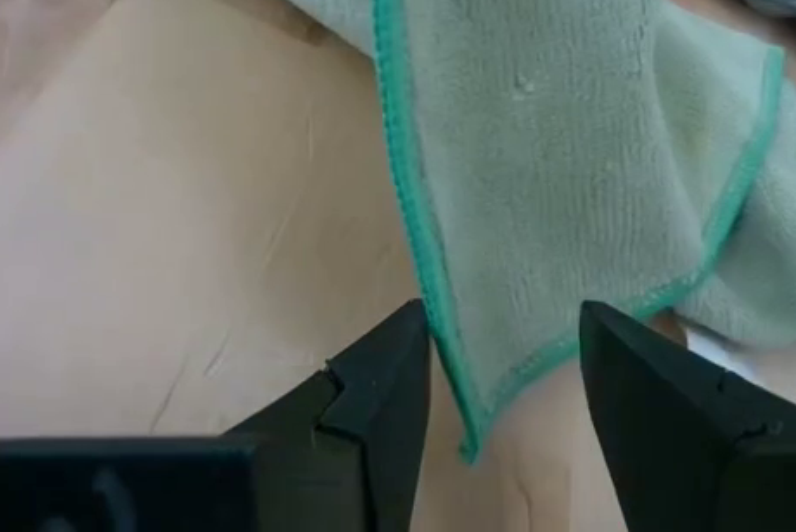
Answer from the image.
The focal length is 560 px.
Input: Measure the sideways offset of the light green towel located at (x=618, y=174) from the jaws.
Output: 28 millimetres to the right
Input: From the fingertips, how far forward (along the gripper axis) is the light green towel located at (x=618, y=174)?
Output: ~31 millimetres
